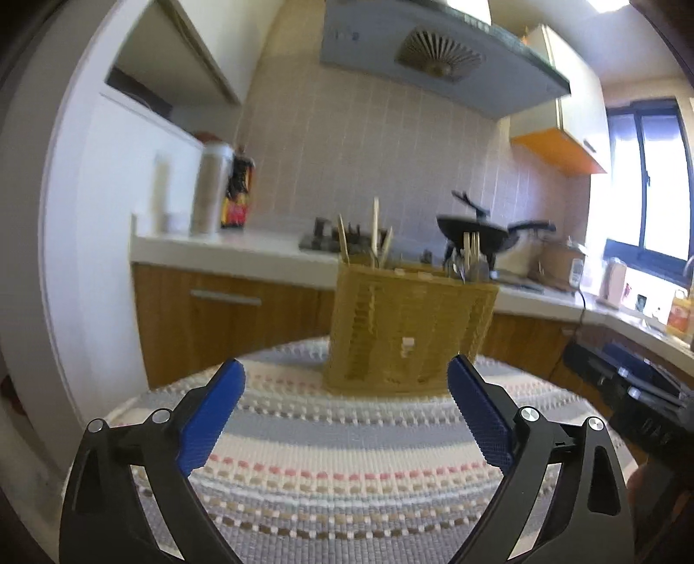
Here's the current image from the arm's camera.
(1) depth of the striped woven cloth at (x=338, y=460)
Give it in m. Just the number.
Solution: 0.193
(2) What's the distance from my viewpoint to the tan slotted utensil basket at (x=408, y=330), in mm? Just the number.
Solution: 268
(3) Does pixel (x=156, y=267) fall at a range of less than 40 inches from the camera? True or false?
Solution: True.
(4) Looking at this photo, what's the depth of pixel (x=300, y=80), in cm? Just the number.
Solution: 84.7
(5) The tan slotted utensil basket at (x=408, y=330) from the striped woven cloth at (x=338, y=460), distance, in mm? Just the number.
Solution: 145
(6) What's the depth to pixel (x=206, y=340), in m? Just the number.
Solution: 0.482
